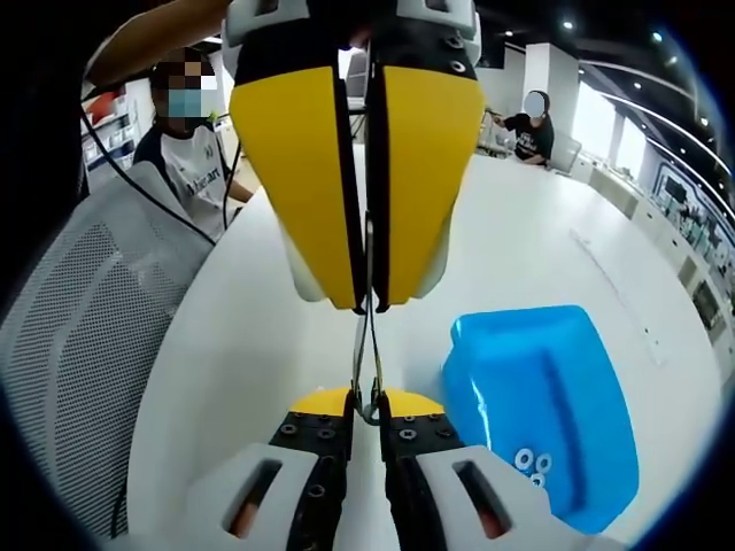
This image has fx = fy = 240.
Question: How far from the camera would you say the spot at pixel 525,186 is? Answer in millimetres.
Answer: about 471 mm

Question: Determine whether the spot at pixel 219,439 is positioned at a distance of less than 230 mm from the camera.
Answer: yes

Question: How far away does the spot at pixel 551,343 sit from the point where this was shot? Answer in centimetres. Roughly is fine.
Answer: about 16 cm

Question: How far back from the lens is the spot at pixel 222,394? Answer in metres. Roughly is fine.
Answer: about 0.14 m

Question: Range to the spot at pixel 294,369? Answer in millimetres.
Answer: about 162 mm

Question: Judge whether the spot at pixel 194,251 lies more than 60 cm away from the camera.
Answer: no

